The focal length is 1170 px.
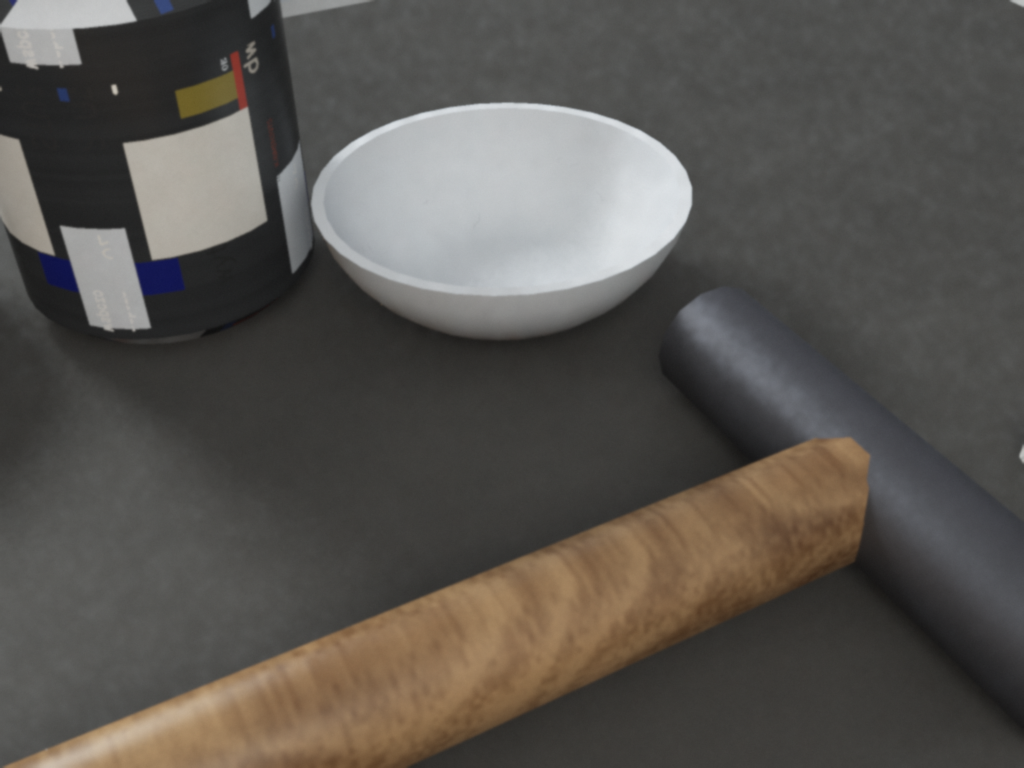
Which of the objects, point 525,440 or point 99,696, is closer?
point 99,696

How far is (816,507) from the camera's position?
0.698ft

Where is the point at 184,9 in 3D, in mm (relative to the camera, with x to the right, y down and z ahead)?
(-68, -77, 242)

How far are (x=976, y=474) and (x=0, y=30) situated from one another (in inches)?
8.80

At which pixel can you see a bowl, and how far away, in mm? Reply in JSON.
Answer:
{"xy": [502, 216], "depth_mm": 327}

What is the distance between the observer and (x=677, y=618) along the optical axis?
0.203 meters

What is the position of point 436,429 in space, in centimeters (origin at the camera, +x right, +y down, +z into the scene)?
(-1.7, 1.0, 26.6)

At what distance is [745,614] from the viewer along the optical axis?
223 millimetres

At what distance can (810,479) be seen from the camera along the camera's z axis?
21.5cm

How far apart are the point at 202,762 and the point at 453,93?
27.7 centimetres

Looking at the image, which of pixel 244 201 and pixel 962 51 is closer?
pixel 244 201

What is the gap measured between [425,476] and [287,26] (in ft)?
0.850

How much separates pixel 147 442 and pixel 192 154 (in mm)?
65

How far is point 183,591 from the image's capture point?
0.230 m

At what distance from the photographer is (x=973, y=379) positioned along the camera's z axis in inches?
10.90

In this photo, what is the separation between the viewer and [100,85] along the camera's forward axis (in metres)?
0.244

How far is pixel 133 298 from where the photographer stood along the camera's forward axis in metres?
0.277

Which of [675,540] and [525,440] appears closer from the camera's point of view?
[675,540]
